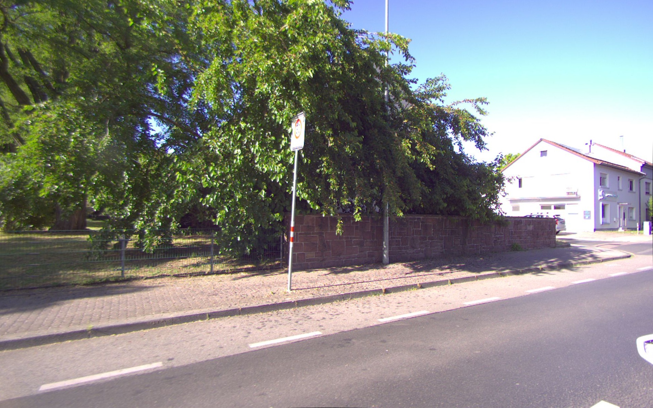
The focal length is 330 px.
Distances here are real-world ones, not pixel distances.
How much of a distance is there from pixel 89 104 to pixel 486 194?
10.7 metres

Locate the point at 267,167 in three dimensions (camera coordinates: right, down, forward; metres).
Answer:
(-1.28, -0.79, 6.99)

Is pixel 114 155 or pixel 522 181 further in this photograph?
pixel 522 181

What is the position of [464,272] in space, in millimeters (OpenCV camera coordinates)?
(3443, 1610, 8519)

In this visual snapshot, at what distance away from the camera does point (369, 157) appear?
911 cm

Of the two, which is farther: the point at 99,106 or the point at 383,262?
the point at 383,262

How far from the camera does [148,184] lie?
28.0ft

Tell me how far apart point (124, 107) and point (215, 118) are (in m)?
2.20

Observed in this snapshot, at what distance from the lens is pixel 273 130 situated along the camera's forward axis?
7.49m

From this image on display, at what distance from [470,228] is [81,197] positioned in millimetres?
11972

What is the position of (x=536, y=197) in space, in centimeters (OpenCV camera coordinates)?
(2131, -92, 3444)

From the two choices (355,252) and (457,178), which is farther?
(457,178)

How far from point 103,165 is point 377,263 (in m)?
7.02

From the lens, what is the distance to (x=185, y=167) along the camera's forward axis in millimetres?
6834

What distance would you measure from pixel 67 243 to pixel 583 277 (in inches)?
525

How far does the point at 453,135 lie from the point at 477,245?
16.0ft

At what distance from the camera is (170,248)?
862 cm

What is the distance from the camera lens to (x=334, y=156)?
7885mm

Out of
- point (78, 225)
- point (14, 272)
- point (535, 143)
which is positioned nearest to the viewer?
point (14, 272)

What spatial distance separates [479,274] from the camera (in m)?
8.66

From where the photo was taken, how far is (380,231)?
10.2m

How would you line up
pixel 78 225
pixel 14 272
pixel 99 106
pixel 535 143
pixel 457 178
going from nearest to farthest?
pixel 14 272
pixel 99 106
pixel 457 178
pixel 78 225
pixel 535 143

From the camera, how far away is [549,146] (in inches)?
1320
